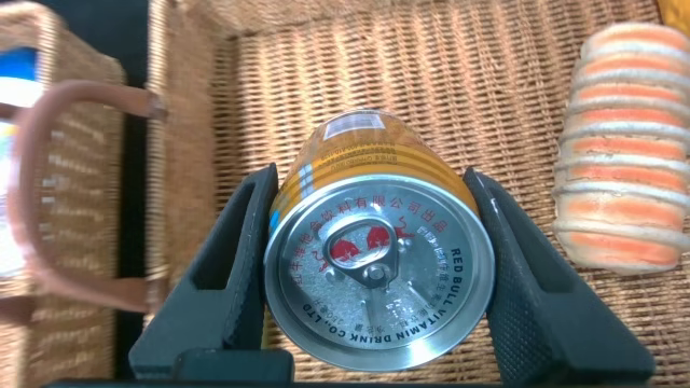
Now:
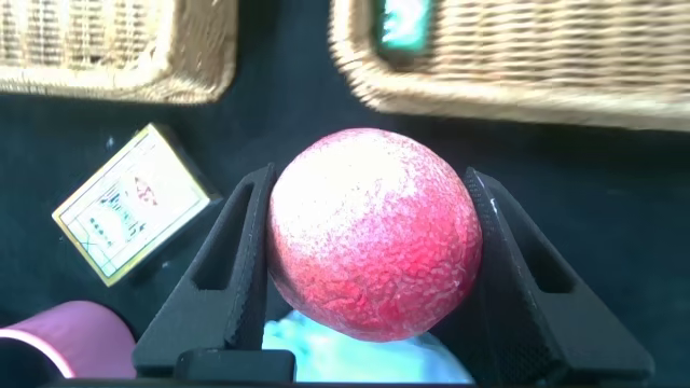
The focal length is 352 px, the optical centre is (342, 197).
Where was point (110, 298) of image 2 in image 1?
out of view
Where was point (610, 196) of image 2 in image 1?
out of view
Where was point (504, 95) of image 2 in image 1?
out of view
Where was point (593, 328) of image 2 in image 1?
on the gripper
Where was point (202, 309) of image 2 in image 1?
on the gripper
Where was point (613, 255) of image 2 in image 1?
out of view
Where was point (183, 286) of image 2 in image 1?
on the gripper
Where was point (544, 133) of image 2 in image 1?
out of view
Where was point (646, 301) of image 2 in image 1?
out of view
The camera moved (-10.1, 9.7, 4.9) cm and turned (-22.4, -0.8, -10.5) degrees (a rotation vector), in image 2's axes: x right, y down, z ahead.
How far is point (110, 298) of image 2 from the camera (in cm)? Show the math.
Same point in image 1: out of view, so can't triangulate
Depth by eye ≈ 25.1 cm
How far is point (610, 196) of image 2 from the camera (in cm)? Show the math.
Same point in image 1: out of view, so can't triangulate
Depth by eye ≈ 19.8 cm
